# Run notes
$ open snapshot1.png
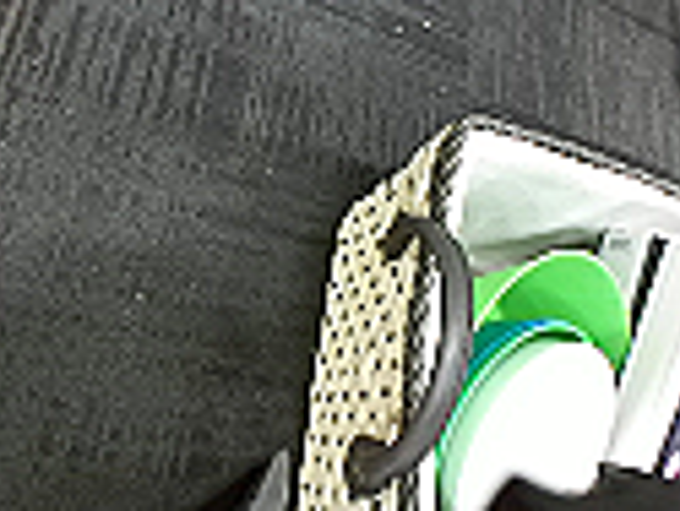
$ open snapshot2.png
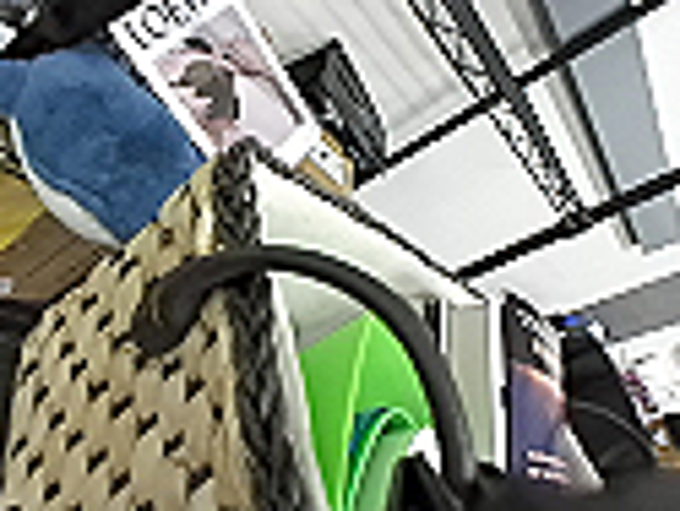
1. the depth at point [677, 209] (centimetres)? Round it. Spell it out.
One hundred eighteen centimetres
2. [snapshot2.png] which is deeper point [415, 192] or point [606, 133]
Point [415, 192]
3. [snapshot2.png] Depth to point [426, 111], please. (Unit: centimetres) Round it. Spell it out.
One hundred three centimetres
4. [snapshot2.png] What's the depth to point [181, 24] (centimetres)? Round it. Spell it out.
Fifty-six centimetres
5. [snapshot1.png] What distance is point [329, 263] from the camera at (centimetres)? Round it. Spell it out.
Forty-three centimetres
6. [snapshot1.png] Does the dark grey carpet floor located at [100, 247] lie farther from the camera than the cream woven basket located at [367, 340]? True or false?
True
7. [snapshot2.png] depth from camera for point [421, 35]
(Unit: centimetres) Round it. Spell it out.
Eighty-eight centimetres
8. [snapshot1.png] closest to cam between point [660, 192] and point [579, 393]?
Point [579, 393]
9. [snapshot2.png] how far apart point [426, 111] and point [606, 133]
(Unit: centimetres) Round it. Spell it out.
Thirty-five centimetres
